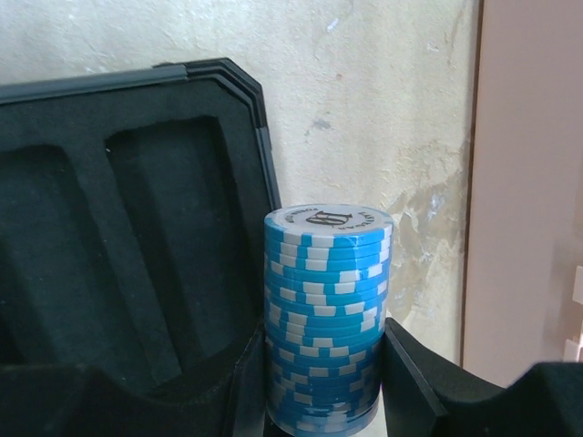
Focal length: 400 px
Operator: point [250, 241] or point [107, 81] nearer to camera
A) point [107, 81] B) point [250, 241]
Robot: A) point [107, 81]
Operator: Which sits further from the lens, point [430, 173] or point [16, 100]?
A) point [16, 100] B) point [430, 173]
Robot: B) point [430, 173]
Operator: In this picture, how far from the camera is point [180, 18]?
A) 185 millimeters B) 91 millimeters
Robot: A) 185 millimeters
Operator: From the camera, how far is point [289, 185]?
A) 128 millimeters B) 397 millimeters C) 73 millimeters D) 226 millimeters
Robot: D) 226 millimeters
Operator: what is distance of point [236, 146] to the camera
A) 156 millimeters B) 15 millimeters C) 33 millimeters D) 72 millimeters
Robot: A) 156 millimeters
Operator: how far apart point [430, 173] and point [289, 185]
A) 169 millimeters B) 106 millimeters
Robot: B) 106 millimeters
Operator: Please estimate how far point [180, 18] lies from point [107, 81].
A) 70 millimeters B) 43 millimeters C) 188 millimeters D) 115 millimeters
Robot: A) 70 millimeters
